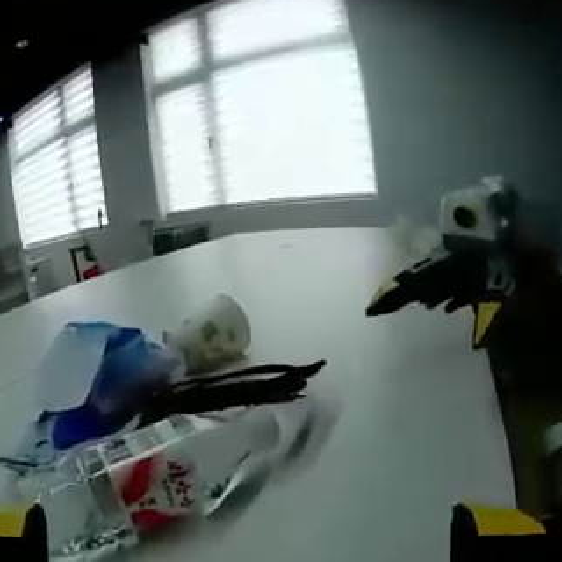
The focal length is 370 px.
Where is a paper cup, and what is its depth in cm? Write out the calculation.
Location: (213, 338)
Opposite edges: (196, 315), (228, 361)
Size in the image = √((228 - 196)² + (361 - 315)²) = 56 px
Physical size ≈ 6.5 cm
Depth = focal length × physical size / size in the image = 370 × 6.5 / 56 = 42.9 cm
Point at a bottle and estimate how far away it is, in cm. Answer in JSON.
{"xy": [118, 489], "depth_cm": 17.8}
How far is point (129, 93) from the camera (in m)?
2.64
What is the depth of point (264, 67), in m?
2.19
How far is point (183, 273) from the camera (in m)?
1.05
